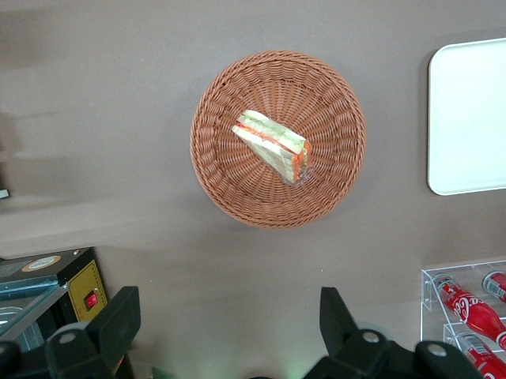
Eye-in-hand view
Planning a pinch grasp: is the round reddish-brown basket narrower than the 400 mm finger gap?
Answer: Yes
